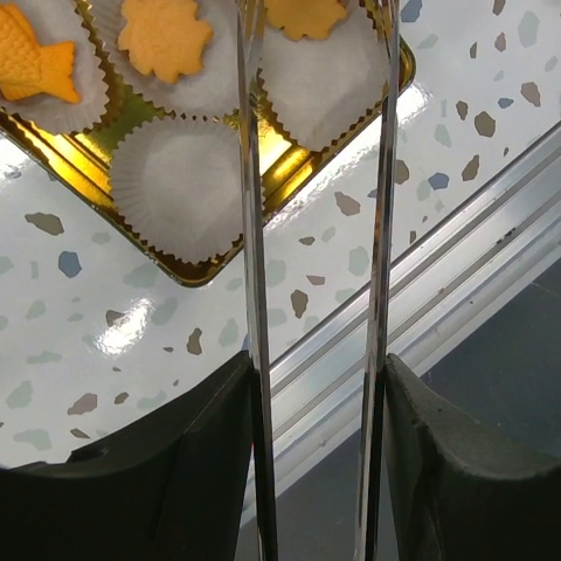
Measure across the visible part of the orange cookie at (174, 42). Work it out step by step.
Actual size ≈ 4.2 cm
Endpoints: (118, 42), (207, 42)
Size in pixels = 207 - 118 = 89 px
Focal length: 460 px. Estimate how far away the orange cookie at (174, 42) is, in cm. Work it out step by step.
Depth = focal length × actual size / size in pixels = 460 × 4.2 / 89 = 21.7 cm
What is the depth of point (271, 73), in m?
0.248
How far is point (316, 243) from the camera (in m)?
0.304
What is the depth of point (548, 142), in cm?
33.0
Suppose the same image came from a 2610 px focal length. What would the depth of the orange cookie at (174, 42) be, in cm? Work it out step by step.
Depth = focal length × actual size / size in pixels = 2610 × 4.2 / 89 = 123.2 cm
